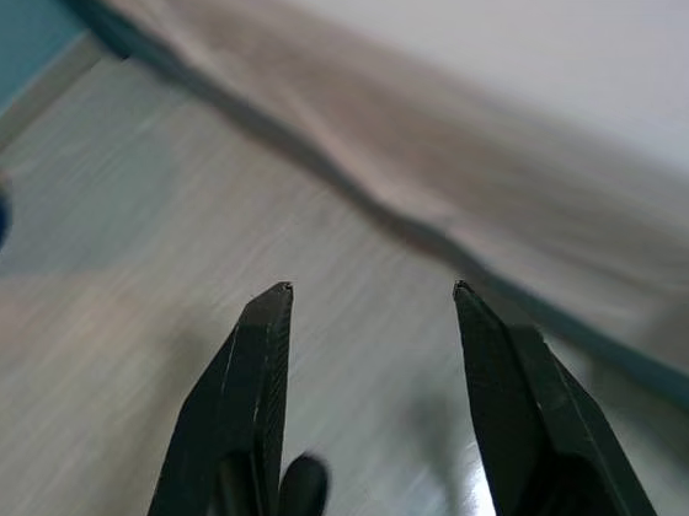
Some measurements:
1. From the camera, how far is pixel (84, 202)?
Approx. 990 millimeters.
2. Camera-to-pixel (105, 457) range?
Approx. 792 millimeters.
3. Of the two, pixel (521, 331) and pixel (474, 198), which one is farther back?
Pixel (474, 198).
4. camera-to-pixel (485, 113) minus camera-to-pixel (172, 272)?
Approx. -483 millimeters.
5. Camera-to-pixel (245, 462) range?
Approx. 67 millimeters.
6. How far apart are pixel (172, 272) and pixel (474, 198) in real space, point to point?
Approx. 577 millimeters.
